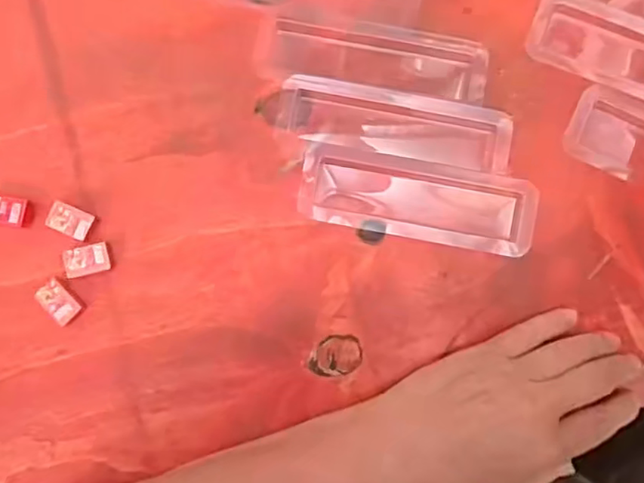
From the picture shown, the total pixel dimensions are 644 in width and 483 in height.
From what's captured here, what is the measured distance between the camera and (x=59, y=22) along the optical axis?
0.348 metres

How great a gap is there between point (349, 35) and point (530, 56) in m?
0.111

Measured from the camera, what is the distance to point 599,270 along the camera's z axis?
0.344m

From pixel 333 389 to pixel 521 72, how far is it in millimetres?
222

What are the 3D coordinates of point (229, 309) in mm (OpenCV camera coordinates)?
(-56, 41, 343)

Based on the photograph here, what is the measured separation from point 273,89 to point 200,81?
0.046 metres

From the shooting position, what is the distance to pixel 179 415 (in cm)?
33.9

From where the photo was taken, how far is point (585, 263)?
0.343 meters

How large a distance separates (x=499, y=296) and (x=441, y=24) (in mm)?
170

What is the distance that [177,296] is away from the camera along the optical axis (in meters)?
0.342

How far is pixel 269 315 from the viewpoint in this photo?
0.341 metres

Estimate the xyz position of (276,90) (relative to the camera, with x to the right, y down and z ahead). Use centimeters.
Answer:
(-2.8, -9.2, 34.6)

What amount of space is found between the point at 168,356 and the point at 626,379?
268 mm

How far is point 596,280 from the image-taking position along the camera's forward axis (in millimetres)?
343

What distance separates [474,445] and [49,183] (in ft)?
0.928

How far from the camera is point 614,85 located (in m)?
0.345

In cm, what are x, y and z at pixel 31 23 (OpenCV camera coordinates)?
(-17.6, -13.3, 34.5)

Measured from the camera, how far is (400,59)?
13.75 inches
